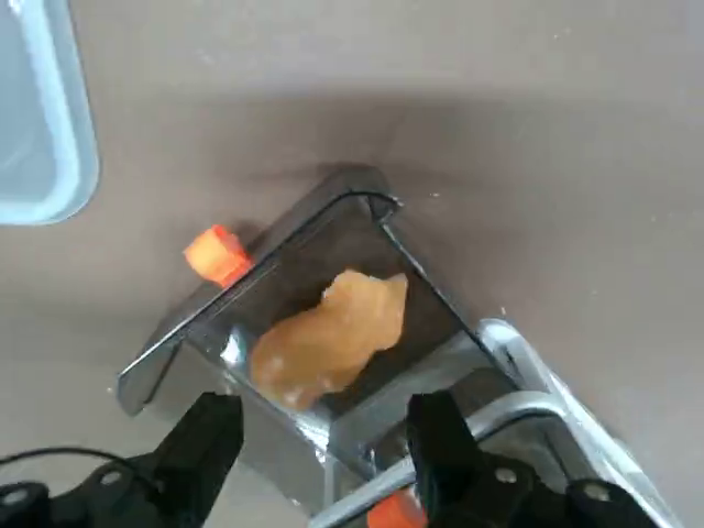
**Question:** Where along the depth axis is the spot at (622, 310), counting from the camera? Roughly is fine.
**Answer:** About 20 cm from the camera.

**Question:** Where along the depth axis is the spot at (330, 272), counting from the camera? Roughly is fine.
**Answer:** About 19 cm from the camera.

**Question:** Where along the depth axis is the spot at (163, 323), counting from the camera? Roughly is fine.
**Answer:** About 20 cm from the camera.

**Question:** Where along the depth axis is the spot at (593, 86), counting from the camera? Roughly is fine.
**Answer:** About 16 cm from the camera.

